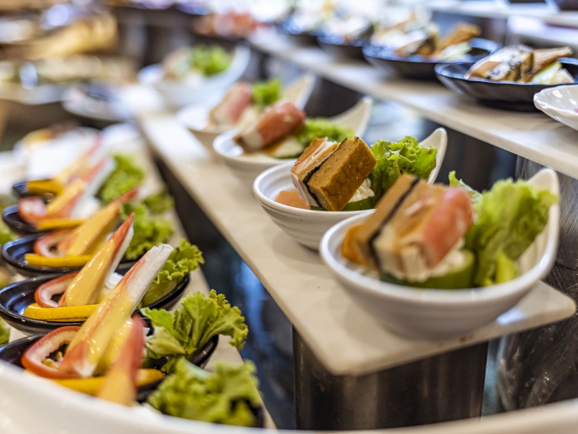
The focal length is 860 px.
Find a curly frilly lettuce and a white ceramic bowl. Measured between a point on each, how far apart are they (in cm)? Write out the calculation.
Curly frilly lettuce: at (209, 394), depth ≈ 44.4 cm
White ceramic bowl: at (444, 303), depth ≈ 41.6 cm
Offset across the image ≈ 12.7 cm
Depth offset = 44.4 - 41.6 = 2.8 cm
Straight-line distance = √(offset across the image² + depth offset²) = √(12.7² + 2.8²) = 13.0 cm
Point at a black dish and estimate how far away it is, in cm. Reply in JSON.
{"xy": [419, 61], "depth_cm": 75.5}
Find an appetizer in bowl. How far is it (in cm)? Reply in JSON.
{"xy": [447, 252], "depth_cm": 43.5}
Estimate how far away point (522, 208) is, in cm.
45.6
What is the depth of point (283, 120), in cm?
69.9
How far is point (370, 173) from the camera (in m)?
0.562
